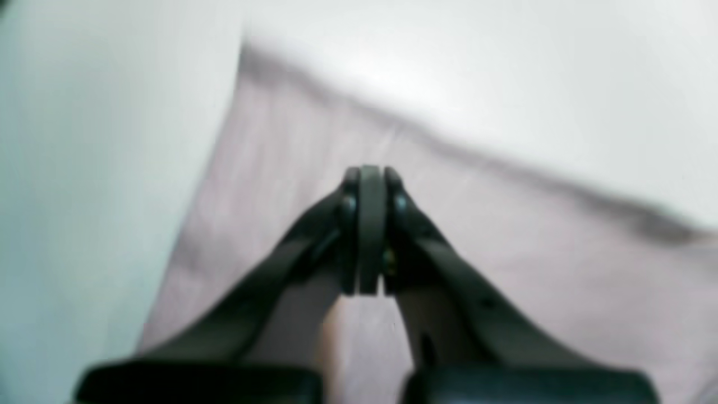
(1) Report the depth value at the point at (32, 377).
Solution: 5.2in.
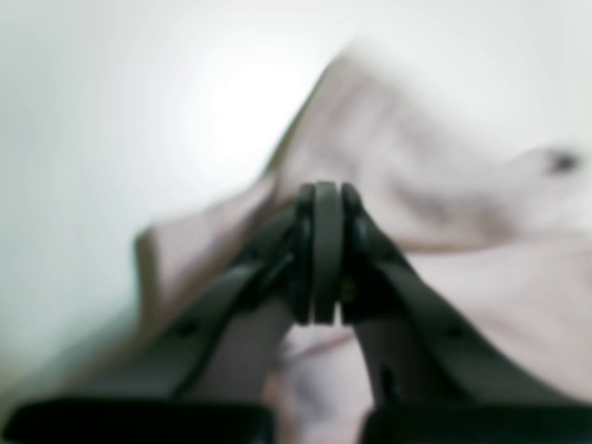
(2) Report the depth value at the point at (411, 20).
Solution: 6.8in.
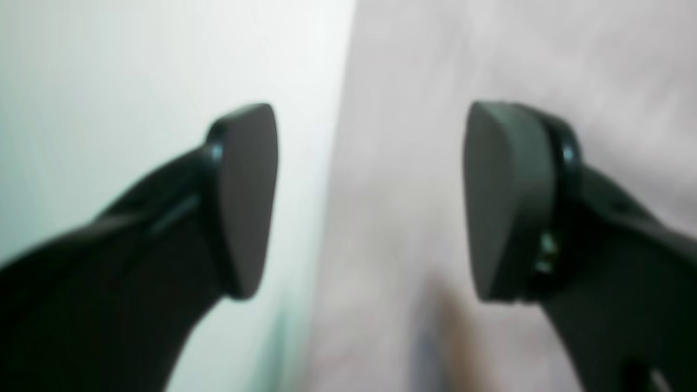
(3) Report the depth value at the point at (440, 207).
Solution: 7.7in.
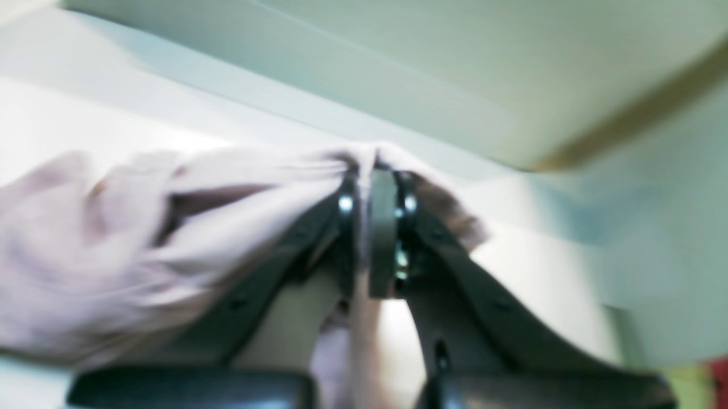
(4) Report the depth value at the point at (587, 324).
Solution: 18.9in.
